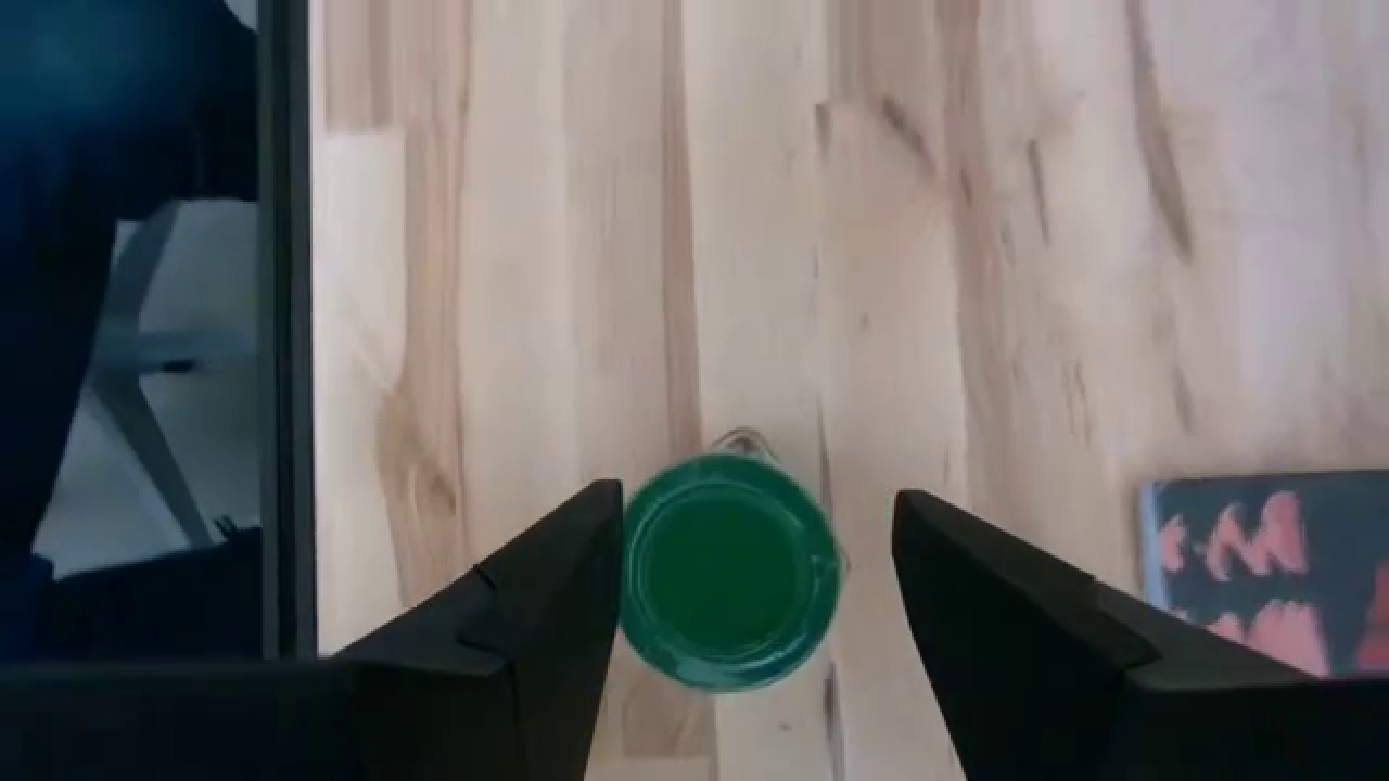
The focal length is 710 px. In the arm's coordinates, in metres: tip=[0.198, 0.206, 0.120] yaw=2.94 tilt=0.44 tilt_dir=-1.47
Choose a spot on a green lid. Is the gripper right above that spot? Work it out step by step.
Green lid: at (728, 569)
Where the gripper would land: (771, 501)
Offset right in the picture ≈ -0.008 m
Offset up in the picture ≈ -0.013 m
Picture right, in the arm's axes = (cos(yaw), sin(yaw)) = (cos(2.94), sin(2.94)) = (-0.980, 0.200)
Picture up, in the arm's axes = (-sin(yaw), cos(yaw)) = (-0.200, -0.980)
Move = offset right × picture right + offset up × picture up = -0.008 × (-0.980, 0.200) + (-0.013) × (-0.200, -0.980) = (0.010, 0.011) m
Target = tip + move = (0.198, 0.206) + (0.010, 0.011) = (0.208, 0.217) m
Distance to move = √(0.010² + 0.011²) = 0.015 m
Lined up (within 0.02 m)? 0.015 < 0.02, so yes
